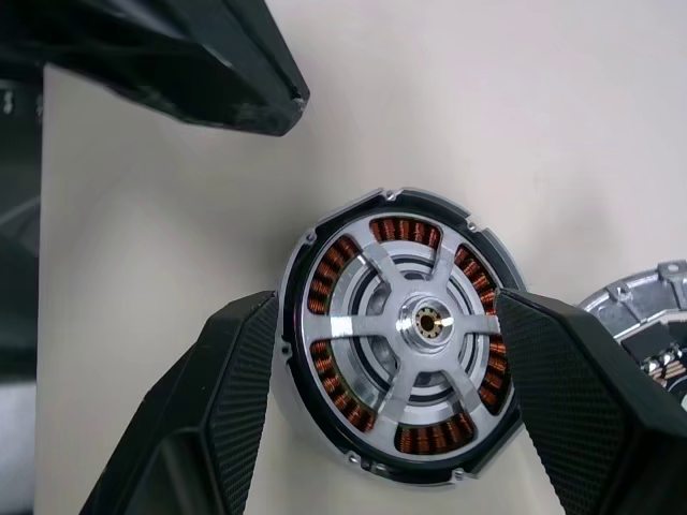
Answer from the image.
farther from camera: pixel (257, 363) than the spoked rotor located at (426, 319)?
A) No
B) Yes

A

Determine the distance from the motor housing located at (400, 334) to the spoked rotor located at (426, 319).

0.9 cm

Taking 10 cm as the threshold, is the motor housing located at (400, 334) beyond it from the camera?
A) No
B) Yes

B

